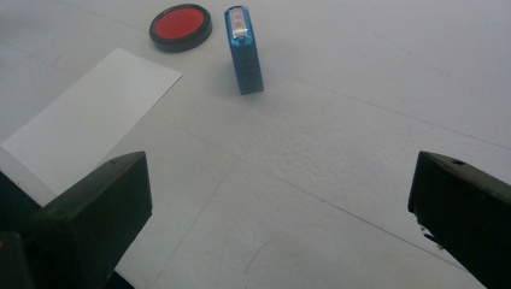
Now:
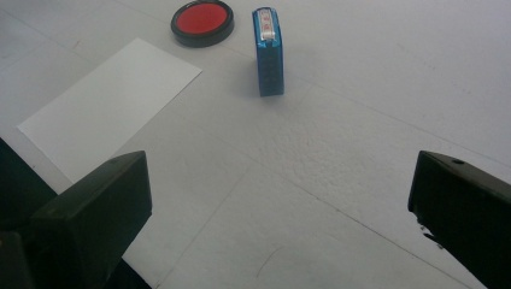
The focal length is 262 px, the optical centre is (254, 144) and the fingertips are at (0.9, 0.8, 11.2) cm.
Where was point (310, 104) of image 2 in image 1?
[290, 98]
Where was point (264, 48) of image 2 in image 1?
[237, 45]
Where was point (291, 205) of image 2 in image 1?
[276, 199]
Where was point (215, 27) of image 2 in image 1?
[192, 30]
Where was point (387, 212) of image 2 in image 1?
[372, 198]
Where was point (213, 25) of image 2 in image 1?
[191, 29]
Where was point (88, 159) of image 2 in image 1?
[73, 171]
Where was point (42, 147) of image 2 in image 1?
[27, 163]
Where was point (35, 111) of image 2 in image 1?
[18, 128]
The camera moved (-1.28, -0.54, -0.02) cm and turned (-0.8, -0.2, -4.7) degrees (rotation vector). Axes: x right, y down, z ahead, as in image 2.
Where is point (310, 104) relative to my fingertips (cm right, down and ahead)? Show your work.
Same point in image 1: (290, 98)
Lens distortion: small
With the camera's turn undone = (290, 98) rotated by (0.8, 0.2, 4.7) degrees = (295, 97)
Shift in x = 295 - 310 = -15 px
Pixels from centre = 295 - 254 = 41 px
Depth = (focal length × move right - pixels from centre × move ahead) / shift = (262 × (-1.28) - 41 × (-0.02)) / (-15) = (-335.36 - (-0.82)) / (-15) = -334.54 / (-15) = 22.3 cm
Right of the camera = (x - centre x) × depth / focal length = (310 - 254) × 22.3 / 262 = 4.8 cm
Down from the camera = (y - centre y) × depth / focal length = (104 - 144) × 22.3 / 262 = -3.4 cm
Offset = (right, down, depth) - fingertips = (4.8, -3.4, 22.3) - (0.9, 0.8, 11.2) = (3.9, -4.2, 11.1) cm
Is that point where the fingertips would close? no
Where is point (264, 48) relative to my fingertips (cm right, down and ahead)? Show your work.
Same point in image 1: (237, 45)
Lens distortion: small
With the camera's turn undone = (237, 45) rotated by (0.8, 0.2, 4.7) degrees = (246, 40)
Shift in x = 246 - 264 = -18 px
Pixels from centre = 246 - 254 = -8 px
Depth = (focal length × move right - pixels from centre × move ahead) / shift = (262 × (-1.28) - (-8) × (-0.02)) / (-18) = (-335.36 - 0.16) / (-18) = -335.52 / (-18) = 18.6 cm
Right of the camera = (x - centre x) × depth / focal length = (264 - 254) × 18.6 / 262 = 0.7 cm
Down from the camera = (y - centre y) × depth / focal length = (48 - 144) × 18.6 / 262 = -6.8 cm
Offset = (right, down, depth) - fingertips = (0.7, -6.8, 18.6) - (0.9, 0.8, 11.2) = (-0.2, -7.6, 7.4) cm
Is that point where the fingertips would close? no
